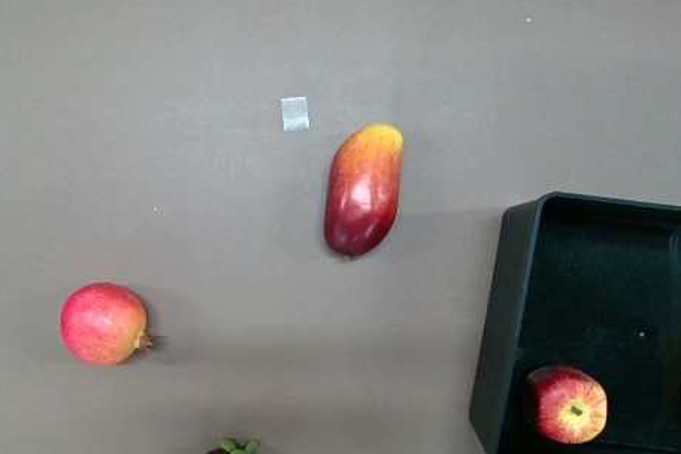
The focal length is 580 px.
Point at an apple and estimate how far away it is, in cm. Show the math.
Location: (563, 400)
Endpoints: (564, 365), (564, 442)
Apparent size = 442 - 365 = 77 px
True size: about 7.0 cm
Distance = focal length * true size / apparent size = 580 * 7.0 / 77 = 52.7 cm
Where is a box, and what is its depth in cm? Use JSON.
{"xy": [610, 287], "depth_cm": 55.6}
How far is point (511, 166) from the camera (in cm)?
54.4
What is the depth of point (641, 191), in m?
0.542
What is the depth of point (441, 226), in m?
0.555
